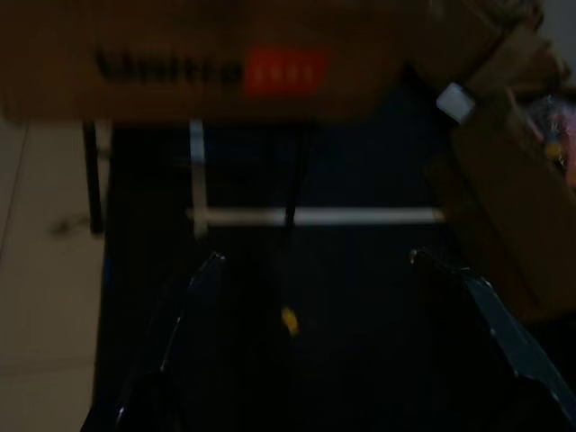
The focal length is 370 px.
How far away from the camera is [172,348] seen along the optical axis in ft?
0.232

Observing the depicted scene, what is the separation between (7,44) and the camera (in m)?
0.289

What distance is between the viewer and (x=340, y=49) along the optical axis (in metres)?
0.371

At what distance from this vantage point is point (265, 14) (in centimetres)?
31.9

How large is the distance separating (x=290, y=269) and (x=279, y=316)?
0.347 feet

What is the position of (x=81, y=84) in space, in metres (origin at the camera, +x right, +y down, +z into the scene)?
(-0.193, -0.120, 0.334)

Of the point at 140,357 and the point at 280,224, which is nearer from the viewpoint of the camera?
the point at 140,357

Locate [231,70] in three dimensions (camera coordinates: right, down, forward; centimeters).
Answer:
(-5.9, -14.3, 36.2)

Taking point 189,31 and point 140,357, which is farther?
point 189,31

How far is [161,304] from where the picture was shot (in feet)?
0.300

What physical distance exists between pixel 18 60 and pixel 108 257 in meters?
0.477

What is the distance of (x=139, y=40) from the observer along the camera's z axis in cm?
31.1

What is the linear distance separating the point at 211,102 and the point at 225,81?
0.031 m

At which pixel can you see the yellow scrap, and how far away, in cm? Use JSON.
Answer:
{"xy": [288, 320], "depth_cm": 75.3}

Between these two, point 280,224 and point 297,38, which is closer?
point 297,38

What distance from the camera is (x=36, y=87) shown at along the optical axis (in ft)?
1.074

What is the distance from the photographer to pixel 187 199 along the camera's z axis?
81.0 centimetres

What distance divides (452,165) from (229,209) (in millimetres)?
570
